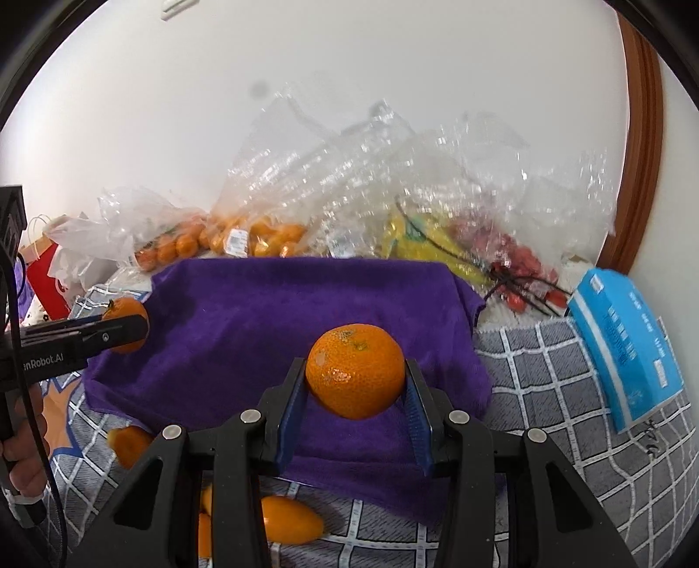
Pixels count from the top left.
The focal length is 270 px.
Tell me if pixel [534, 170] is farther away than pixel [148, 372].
Yes.
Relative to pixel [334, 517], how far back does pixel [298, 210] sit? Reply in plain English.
Estimated 21.5 centimeters.
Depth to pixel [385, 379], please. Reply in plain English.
That's 9.9 centimeters.
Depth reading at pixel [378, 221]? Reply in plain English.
Roughly 30.3 centimeters from the viewpoint.
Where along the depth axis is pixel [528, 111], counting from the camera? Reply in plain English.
It's 25.7 centimeters away.
